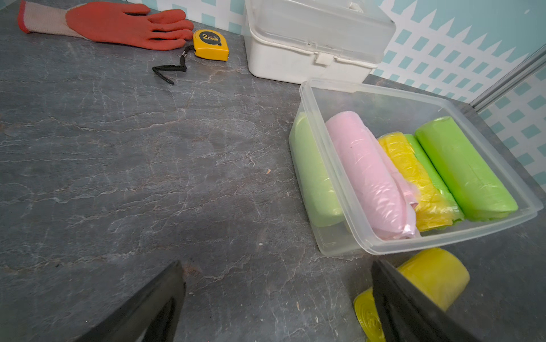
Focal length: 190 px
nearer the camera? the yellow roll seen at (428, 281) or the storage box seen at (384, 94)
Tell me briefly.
Looks like the yellow roll.
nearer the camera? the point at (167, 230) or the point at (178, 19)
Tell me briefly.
Looks like the point at (167, 230).
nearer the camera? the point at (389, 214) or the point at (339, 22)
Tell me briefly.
Looks like the point at (389, 214).
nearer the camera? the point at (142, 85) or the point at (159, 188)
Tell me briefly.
Looks like the point at (159, 188).
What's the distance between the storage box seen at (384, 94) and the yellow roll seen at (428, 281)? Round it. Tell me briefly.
Roughly 23 cm.
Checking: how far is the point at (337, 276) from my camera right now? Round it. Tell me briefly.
Roughly 22 cm from the viewpoint.
